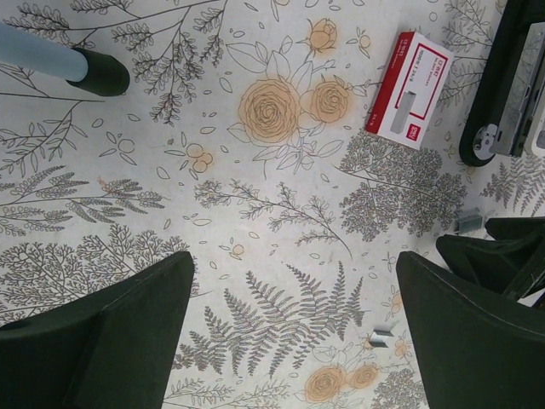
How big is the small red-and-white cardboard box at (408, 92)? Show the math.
True size ≈ 6.6 cm
Opposite edges: (391, 139), (428, 40)
Size in pixels = √((428 - 391)² + (139 - 40)²) = 106 px
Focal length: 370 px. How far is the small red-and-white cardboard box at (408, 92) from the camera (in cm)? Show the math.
Depth = focal length × true size / size in pixels = 370 × 6.6 / 106 = 23.0 cm
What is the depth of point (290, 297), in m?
0.277
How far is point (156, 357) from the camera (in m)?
0.109
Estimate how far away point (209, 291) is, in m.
0.250
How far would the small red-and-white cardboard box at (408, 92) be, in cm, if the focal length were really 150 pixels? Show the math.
Depth = focal length × true size / size in pixels = 150 × 6.6 / 106 = 9.3 cm
